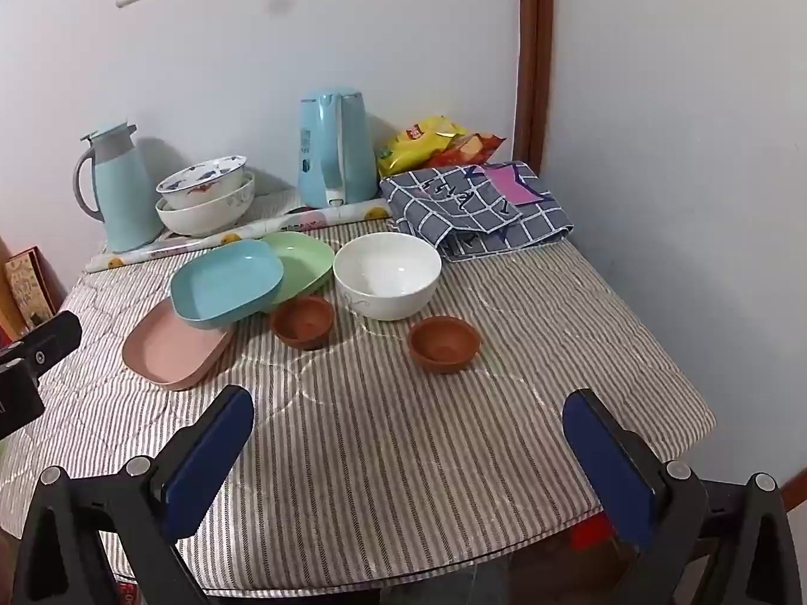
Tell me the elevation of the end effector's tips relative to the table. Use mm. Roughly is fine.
190 millimetres

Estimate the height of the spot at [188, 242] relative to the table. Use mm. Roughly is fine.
16 millimetres

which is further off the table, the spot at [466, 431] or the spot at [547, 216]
The spot at [547, 216]

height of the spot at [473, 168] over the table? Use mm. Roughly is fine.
81 millimetres

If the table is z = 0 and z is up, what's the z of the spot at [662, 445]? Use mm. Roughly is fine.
0 millimetres

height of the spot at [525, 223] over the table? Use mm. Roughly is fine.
26 millimetres

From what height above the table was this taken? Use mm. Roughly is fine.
301 millimetres

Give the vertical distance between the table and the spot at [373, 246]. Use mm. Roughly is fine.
49 millimetres

